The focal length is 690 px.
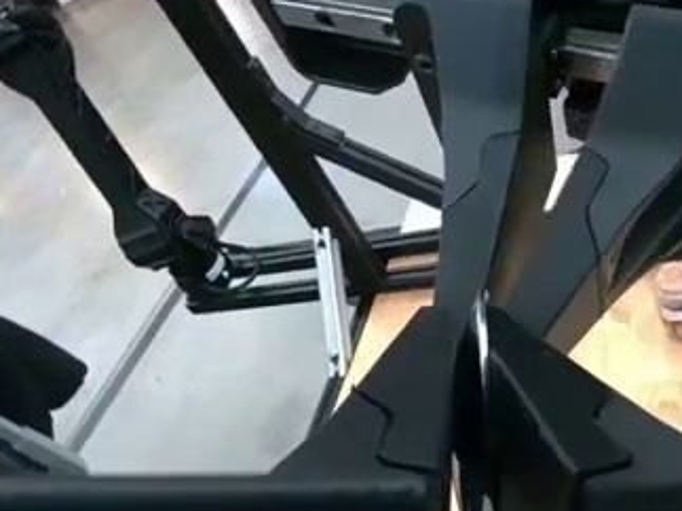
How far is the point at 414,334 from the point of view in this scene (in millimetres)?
92

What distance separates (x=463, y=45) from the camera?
13.2cm

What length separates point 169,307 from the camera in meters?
2.591

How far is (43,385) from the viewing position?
1.419m

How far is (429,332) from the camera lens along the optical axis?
0.093 metres

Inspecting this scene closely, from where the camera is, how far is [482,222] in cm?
12.3

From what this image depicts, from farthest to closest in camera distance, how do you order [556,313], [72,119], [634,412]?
1. [72,119]
2. [556,313]
3. [634,412]

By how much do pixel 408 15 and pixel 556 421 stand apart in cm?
10.1

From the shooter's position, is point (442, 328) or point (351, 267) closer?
point (442, 328)

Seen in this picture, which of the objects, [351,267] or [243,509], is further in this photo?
[351,267]

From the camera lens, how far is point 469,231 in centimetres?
12.4

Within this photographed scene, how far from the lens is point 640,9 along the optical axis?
0.114 metres

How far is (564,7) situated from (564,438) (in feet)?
0.339

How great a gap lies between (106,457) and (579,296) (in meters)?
2.204

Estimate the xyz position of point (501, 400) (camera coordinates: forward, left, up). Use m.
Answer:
(0.081, -0.019, -0.017)

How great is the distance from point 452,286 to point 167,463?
198.8cm

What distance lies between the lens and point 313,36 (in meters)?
0.189

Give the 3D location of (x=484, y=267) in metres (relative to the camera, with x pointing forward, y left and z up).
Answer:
(0.121, -0.026, -0.002)

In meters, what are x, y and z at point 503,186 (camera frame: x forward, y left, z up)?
(0.122, -0.030, 0.013)

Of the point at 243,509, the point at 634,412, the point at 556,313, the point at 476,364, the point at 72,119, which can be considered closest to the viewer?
the point at 243,509

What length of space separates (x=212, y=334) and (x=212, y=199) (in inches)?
31.67

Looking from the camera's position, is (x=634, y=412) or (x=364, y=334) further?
(x=364, y=334)
